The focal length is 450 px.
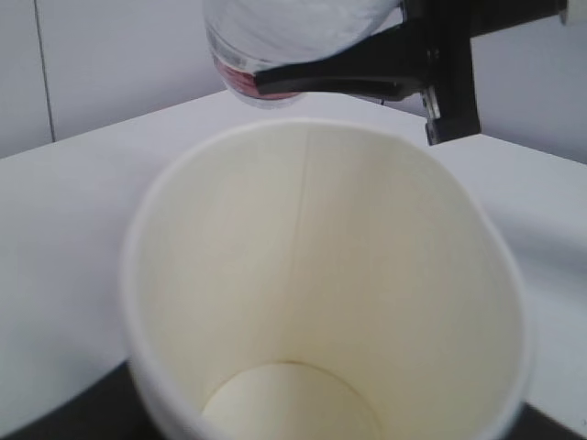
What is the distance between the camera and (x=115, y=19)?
16.30 inches

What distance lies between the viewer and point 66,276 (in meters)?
0.253

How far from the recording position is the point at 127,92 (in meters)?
0.457

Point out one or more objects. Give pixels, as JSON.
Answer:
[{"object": "cup", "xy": [321, 293]}]

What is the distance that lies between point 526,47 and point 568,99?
0.256 ft

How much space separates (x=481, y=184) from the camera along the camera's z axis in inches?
17.69

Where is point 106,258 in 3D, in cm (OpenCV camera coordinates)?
(-11.2, 3.2, 27.1)

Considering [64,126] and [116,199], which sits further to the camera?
[64,126]

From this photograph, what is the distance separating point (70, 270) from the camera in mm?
257

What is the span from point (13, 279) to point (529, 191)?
0.442 meters

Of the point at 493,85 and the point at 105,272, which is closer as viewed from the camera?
the point at 105,272

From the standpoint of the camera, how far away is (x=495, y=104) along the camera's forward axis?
0.572 metres

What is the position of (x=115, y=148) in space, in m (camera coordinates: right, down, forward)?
(-0.158, -0.049, 0.400)

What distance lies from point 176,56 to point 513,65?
39.6 centimetres

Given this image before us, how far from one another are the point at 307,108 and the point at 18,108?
1.080 ft

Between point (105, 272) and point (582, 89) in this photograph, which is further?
point (582, 89)

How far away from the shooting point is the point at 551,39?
1.695 ft

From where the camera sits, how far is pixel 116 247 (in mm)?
281
